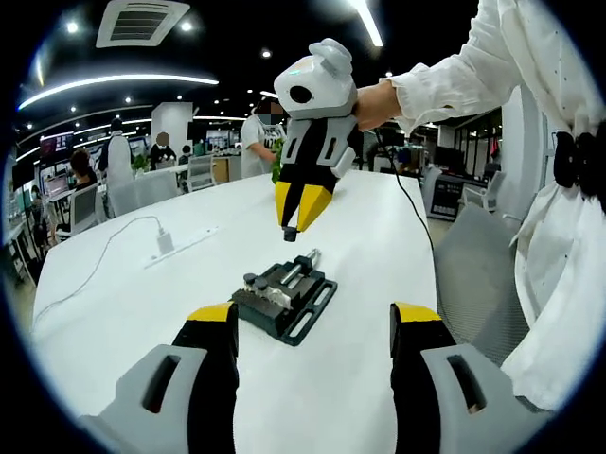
Depth reading at pixel column 413, row 114? No need to be exact. Use a full sentence. The depth of pixel column 413, row 114 is 22 cm.
Nearer to camera: pixel column 303, row 85, or pixel column 326, row 351? Use a full sentence. From the camera's viewpoint, the closer of pixel column 303, row 85 and pixel column 326, row 351 is pixel column 303, row 85.
Is it pixel column 253, row 300 or pixel column 371, row 188 that's farther from the camera? Use a full sentence. Of pixel column 253, row 300 and pixel column 371, row 188, the one sitting further away is pixel column 371, row 188.
Compare the depth of pixel column 360, row 197 and pixel column 417, row 87. Which is farther? Use a full sentence. Looking at pixel column 360, row 197 and pixel column 417, row 87, the one further back is pixel column 360, row 197.
